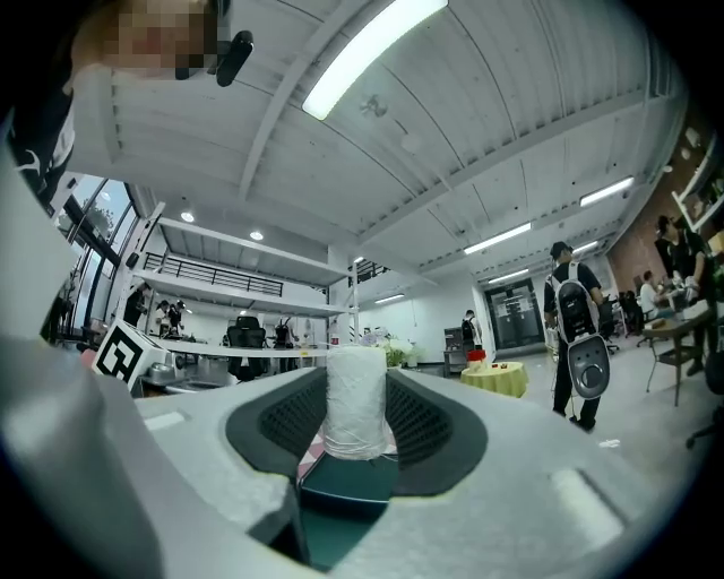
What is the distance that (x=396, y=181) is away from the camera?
1948mm

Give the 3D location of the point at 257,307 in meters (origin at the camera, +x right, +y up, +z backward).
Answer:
(-1.014, -0.211, -1.559)

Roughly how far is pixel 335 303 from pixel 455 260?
2930mm

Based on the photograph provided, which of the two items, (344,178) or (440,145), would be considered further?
(344,178)

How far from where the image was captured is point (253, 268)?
1731 mm

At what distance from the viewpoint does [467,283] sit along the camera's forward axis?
4.122m

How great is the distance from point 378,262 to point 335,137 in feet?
7.615

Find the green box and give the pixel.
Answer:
(345, 478)

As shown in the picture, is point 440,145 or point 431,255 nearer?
point 440,145

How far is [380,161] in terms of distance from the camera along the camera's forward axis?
5.487ft

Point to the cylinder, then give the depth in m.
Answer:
(356,390), 0.093 m

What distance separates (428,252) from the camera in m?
3.621

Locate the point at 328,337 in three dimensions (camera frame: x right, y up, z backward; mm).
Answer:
(-379, -646, -2073)

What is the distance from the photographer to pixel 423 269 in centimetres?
414.5

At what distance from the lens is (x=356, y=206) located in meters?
2.370

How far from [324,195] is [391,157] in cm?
100.3

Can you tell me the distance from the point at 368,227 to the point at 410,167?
125.9 cm

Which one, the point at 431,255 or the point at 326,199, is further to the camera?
the point at 431,255

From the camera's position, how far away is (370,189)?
2071 mm
